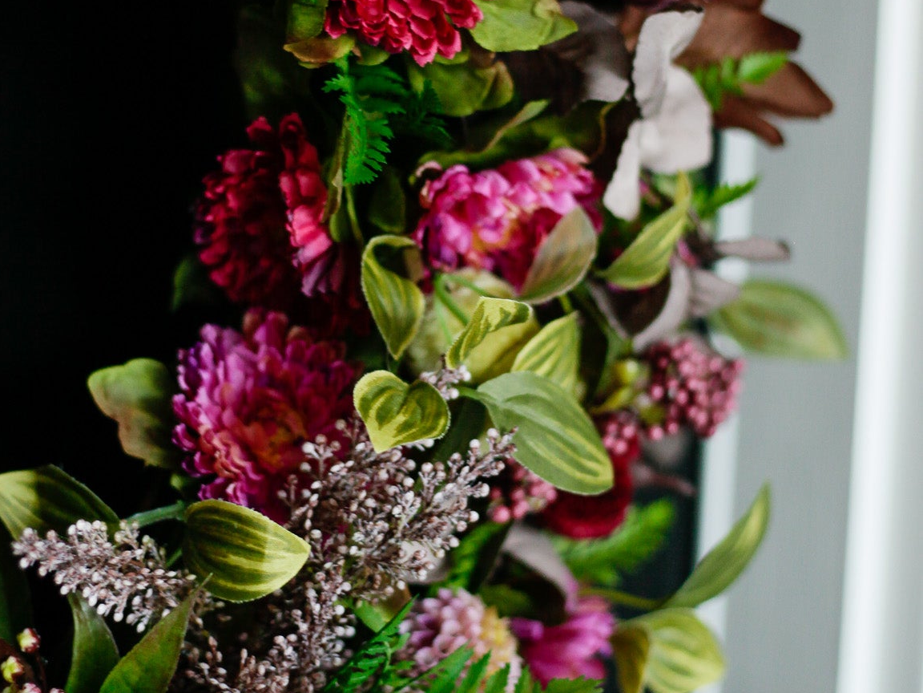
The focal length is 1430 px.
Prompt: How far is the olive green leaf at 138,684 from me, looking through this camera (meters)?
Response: 0.392 m

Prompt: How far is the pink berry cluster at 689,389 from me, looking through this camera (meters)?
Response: 0.551 m

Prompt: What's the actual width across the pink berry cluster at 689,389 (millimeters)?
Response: 40 mm

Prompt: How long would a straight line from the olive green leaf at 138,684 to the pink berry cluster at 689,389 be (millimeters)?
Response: 253 mm

